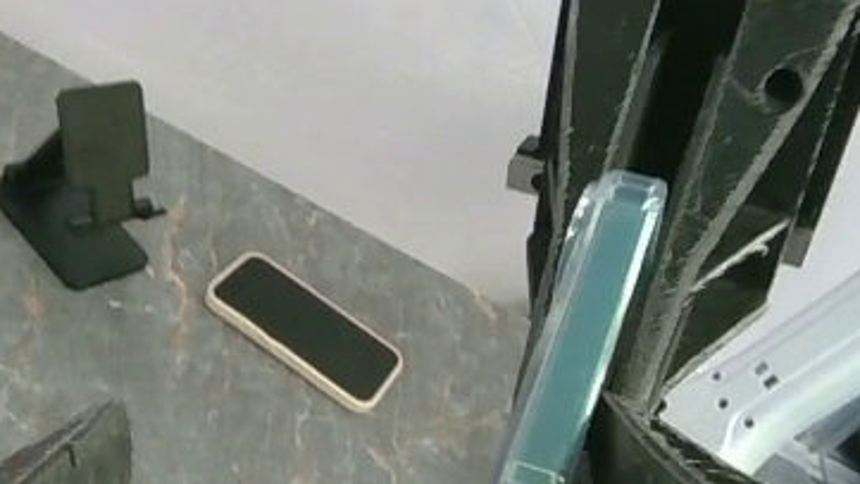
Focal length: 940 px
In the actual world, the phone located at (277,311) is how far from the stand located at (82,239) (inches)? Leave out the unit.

6.0

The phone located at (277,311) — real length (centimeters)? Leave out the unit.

15.4

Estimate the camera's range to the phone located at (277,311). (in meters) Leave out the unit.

0.713

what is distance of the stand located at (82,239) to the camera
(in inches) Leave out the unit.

26.5

